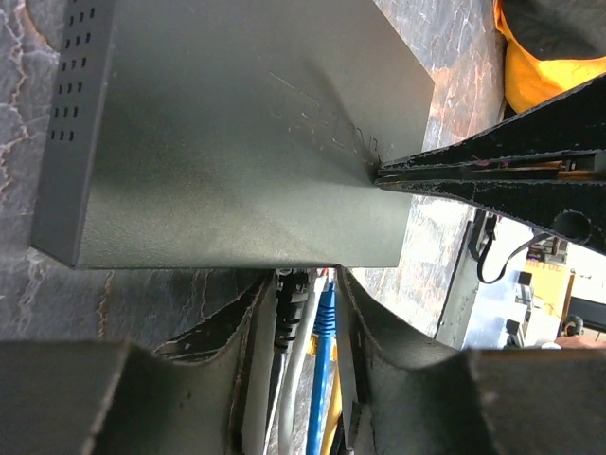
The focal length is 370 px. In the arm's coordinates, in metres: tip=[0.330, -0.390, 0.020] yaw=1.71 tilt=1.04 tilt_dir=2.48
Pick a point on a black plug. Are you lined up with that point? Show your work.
Black plug: at (292, 308)
Going straight down, the gripper lands at: (304, 275)
Error right in the image ≈ -0.009 m
Error up in the image ≈ -0.010 m
Image right, in the arm's axes = (cos(yaw), sin(yaw)) = (cos(1.71), sin(1.71)) = (-0.139, 0.990)
Image up, in the arm's axes = (-sin(yaw), cos(yaw)) = (-0.990, -0.139)
Move = error right · image right + error up · image up = -0.009 · (-0.139, 0.990) + (-0.010) · (-0.990, -0.139) = (0.011, -0.008) m
New position = tip + move = (0.330, -0.390) + (0.011, -0.008) = (0.341, -0.398) m
Length of the move = √(0.011² + (-0.008)²) = 0.014 m
Lined up (within 0.02 m)? 0.014 < 0.02, so yes
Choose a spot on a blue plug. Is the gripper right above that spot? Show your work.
Blue plug: at (325, 318)
Going straight down, the gripper lands at: (304, 275)
Error right in the image ≈ 0.015 m
Error up in the image ≈ -0.024 m
Image right, in the arm's axes = (cos(yaw), sin(yaw)) = (cos(1.71), sin(1.71)) = (-0.139, 0.990)
Image up, in the arm's axes = (-sin(yaw), cos(yaw)) = (-0.990, -0.139)
Move = error right · image right + error up · image up = 0.015 · (-0.139, 0.990) + (-0.024) · (-0.990, -0.139) = (0.022, 0.018) m
New position = tip + move = (0.330, -0.390) + (0.022, 0.018) = (0.352, -0.372) m
Length of the move = √(0.022² + 0.018²) = 0.028 m
Lined up (within 0.02 m)? 0.028 ≥ 0.02, so no
